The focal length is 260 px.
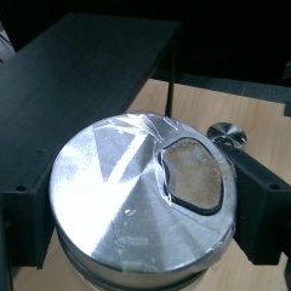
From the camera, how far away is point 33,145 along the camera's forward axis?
0.28m

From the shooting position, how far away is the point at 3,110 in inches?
12.77

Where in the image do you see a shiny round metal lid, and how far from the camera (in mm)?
(142, 200), 76 mm

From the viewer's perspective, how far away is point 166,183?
8.0 cm

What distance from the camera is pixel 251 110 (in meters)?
0.68

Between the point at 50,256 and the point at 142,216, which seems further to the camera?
the point at 50,256

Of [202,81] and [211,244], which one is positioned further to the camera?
[202,81]

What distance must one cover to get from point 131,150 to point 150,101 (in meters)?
0.64

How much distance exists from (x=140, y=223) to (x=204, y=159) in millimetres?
30

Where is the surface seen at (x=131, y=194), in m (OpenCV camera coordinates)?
(-0.004, 0.014, 0.077)

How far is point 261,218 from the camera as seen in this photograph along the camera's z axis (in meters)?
0.08

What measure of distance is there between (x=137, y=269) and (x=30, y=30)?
1714 millimetres

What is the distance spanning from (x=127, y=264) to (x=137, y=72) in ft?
1.11

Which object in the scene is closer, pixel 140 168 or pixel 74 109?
pixel 140 168

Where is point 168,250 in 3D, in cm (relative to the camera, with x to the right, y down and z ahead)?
(0.6, 2.7, 7.0)

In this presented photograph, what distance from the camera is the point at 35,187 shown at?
72 millimetres

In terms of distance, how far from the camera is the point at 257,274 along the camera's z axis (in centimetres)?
42.8

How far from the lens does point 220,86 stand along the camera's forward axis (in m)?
1.68
